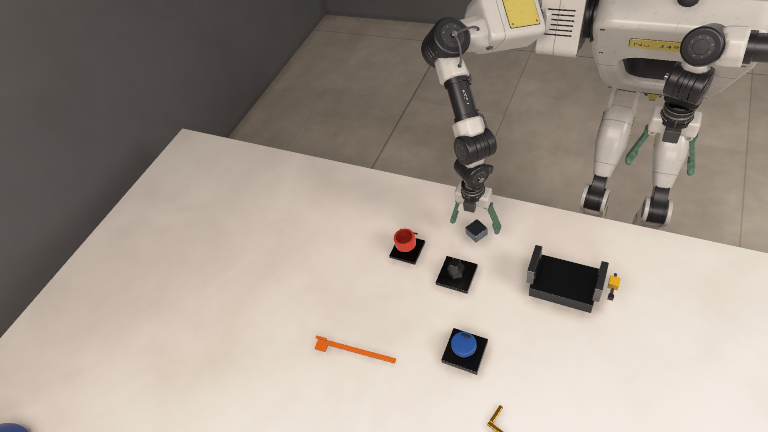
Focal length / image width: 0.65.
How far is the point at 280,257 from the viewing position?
66.93 inches

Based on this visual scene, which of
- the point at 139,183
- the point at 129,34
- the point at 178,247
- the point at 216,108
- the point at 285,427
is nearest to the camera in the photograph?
the point at 285,427

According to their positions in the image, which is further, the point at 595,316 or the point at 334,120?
the point at 334,120

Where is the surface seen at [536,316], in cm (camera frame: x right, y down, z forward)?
(42.4, 28.0, 141.2)

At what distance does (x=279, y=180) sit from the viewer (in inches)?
75.53

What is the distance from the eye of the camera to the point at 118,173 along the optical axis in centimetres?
261.8

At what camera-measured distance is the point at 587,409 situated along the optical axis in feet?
4.09

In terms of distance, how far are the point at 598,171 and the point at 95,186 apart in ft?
7.59

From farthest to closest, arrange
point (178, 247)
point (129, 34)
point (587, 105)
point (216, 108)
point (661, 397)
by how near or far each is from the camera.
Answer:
1. point (216, 108)
2. point (587, 105)
3. point (129, 34)
4. point (178, 247)
5. point (661, 397)

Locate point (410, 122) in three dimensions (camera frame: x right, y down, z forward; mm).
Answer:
(160, -564, 3058)

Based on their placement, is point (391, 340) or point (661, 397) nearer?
point (661, 397)

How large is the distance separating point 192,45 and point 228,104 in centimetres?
45.3

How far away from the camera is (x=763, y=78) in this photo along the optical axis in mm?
2748

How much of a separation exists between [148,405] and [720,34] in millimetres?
1676

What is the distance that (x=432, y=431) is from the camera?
128.2cm

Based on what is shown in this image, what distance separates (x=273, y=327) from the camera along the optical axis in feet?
5.07

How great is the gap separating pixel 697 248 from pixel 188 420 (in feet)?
4.98

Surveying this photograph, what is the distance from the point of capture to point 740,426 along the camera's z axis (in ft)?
3.82

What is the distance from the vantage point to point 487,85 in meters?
3.13

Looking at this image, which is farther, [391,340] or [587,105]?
[587,105]

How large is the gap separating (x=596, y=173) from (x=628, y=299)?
61.4 centimetres

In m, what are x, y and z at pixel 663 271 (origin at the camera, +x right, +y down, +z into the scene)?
(0.783, 0.155, 1.421)

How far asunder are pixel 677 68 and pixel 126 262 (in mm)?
1773
